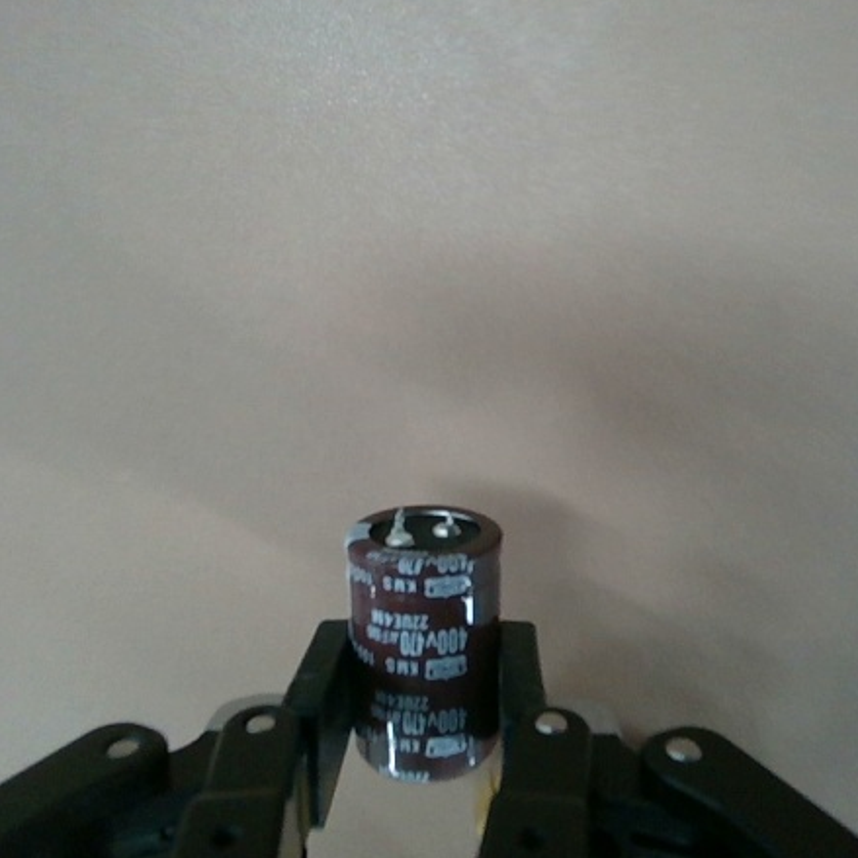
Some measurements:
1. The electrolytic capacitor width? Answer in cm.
around 2.8 centimeters
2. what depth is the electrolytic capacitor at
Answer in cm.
around 13.7 centimeters
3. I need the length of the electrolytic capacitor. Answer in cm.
around 5.1 centimeters
